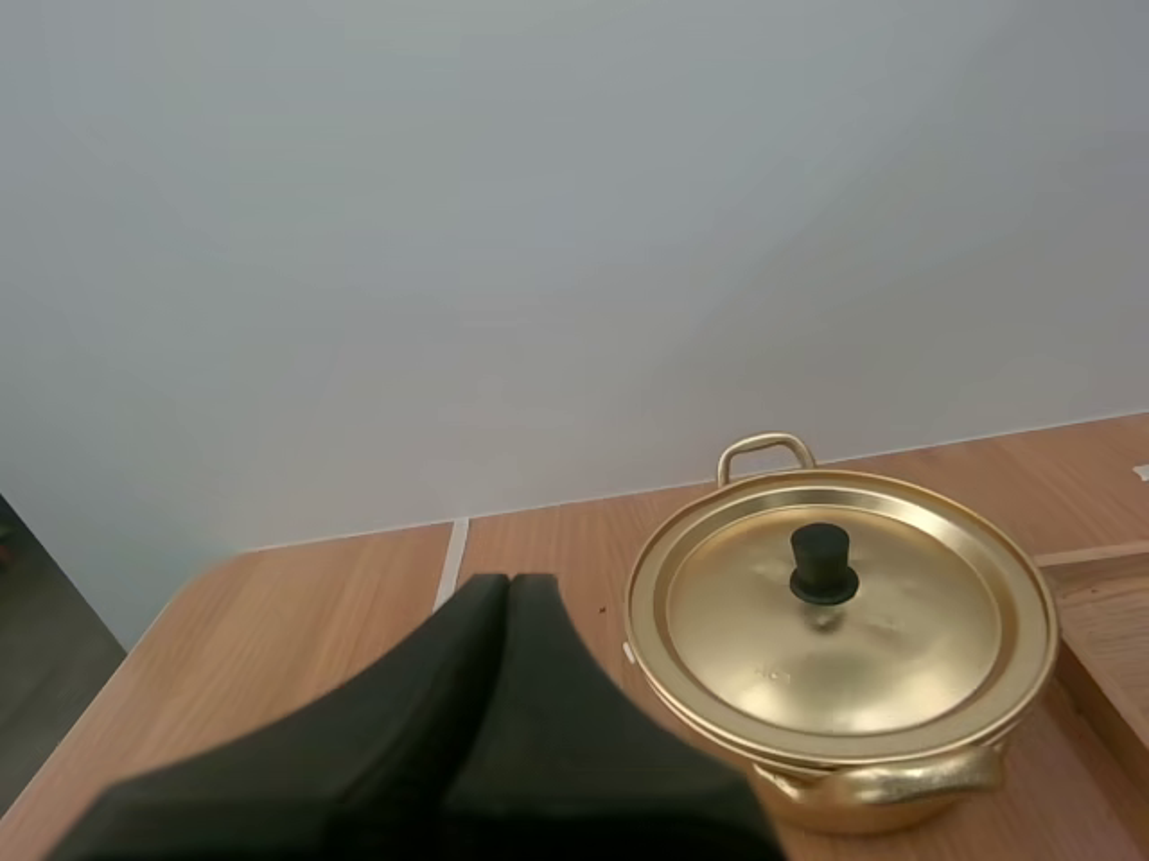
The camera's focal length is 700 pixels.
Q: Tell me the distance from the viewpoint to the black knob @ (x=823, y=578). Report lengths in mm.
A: ~282 mm.
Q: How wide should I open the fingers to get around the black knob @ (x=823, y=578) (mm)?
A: ~20 mm.
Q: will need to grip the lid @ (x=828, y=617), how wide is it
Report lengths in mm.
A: ~166 mm.
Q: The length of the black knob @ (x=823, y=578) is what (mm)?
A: ~32 mm.
